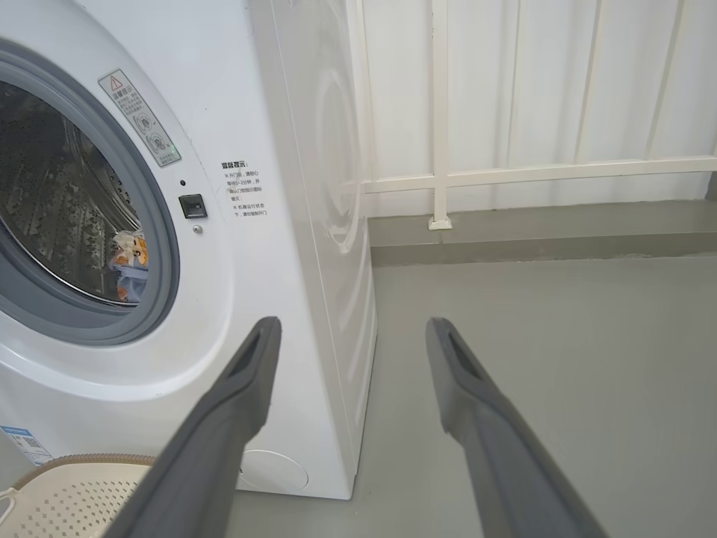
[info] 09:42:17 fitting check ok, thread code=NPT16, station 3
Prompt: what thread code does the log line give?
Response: the log gives the thread code as NPT16.

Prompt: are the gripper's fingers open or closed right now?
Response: open

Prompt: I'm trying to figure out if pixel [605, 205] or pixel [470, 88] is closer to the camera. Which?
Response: Between pixel [470, 88] and pixel [605, 205], the nearer to the camera turns out to be pixel [470, 88].

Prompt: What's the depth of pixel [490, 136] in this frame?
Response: Along the camera's viewing axis, pixel [490, 136] is 102.5 cm out.

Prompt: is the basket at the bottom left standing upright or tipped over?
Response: standing upright

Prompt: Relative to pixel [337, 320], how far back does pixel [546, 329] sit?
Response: From the camera, pixel [546, 329] is more distant than pixel [337, 320] by 38.8 cm.

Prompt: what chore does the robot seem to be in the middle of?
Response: doing laundry

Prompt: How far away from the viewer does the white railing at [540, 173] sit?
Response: Seen from the camera, the white railing at [540, 173] lies at a depth of 104.9 cm.

